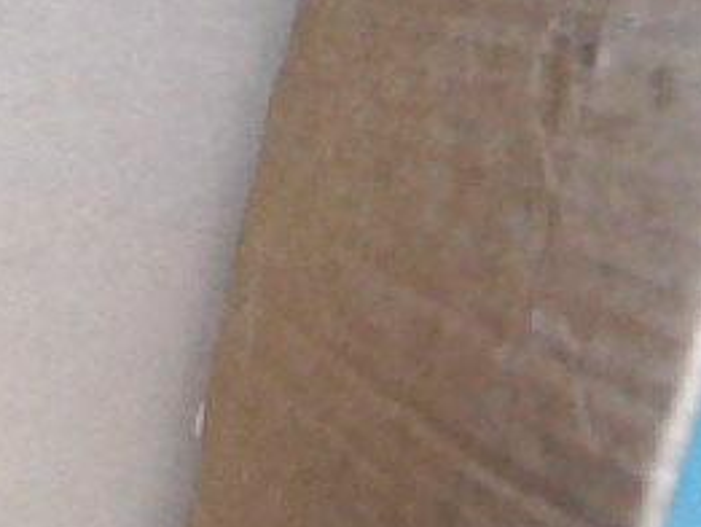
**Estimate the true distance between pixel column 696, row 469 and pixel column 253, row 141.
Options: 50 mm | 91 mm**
91 mm

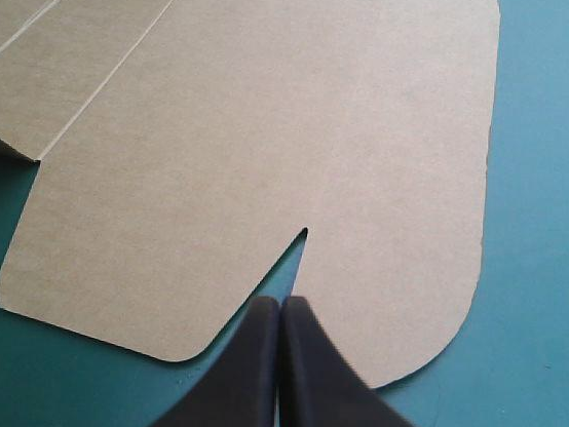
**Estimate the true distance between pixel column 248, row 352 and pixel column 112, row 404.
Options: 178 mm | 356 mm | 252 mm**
178 mm

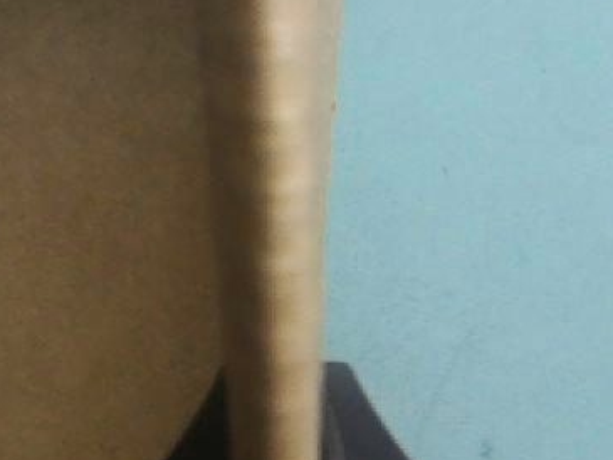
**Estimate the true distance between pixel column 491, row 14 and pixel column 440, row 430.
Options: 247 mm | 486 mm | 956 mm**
247 mm

